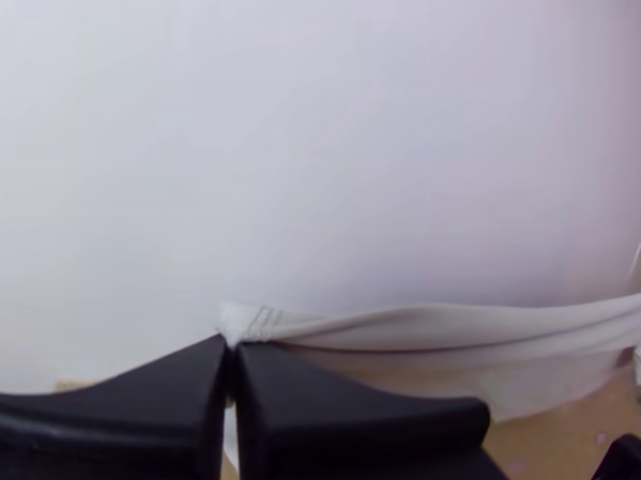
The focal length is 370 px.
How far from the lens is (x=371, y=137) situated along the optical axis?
0.444 meters

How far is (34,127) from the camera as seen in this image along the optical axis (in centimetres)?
32.8

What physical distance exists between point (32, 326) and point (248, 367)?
546 millimetres

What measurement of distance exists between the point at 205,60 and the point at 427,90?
274 millimetres

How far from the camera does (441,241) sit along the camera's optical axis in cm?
53.4

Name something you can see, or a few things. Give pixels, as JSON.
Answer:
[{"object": "t-shirt", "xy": [489, 333]}]

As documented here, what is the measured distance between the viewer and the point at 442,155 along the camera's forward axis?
0.480 m

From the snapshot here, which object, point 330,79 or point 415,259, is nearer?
point 330,79

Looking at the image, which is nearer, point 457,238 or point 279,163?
point 279,163

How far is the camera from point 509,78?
1.511 ft

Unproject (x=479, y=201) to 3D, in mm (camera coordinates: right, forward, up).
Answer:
(246, 526, 57)

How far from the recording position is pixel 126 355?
476mm

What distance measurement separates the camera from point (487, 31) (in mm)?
425

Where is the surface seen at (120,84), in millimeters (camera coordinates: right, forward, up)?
(-214, 344, 178)

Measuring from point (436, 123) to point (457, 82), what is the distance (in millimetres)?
67

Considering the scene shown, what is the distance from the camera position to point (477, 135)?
0.482 m

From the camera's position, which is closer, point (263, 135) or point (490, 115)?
point (263, 135)

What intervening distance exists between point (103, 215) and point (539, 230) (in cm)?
69.6
